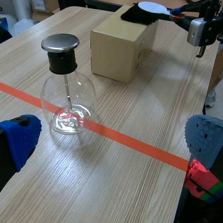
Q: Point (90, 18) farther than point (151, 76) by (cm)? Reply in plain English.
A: With point (151, 76) set to zero depth, point (90, 18) sits at 22.7 cm.
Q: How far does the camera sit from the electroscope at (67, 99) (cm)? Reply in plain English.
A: The range from the camera to the electroscope at (67, 99) is 27.4 cm.
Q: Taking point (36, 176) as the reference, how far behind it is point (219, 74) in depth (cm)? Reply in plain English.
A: The distance from the camera to point (219, 74) minus the distance to point (36, 176) comes out to 65.5 cm.
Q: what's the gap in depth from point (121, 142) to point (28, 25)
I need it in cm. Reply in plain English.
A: From the camera, point (28, 25) is more distant than point (121, 142) by 154.4 cm.
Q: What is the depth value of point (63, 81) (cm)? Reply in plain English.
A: From the viewpoint of this photo, point (63, 81) is 26.2 cm away.
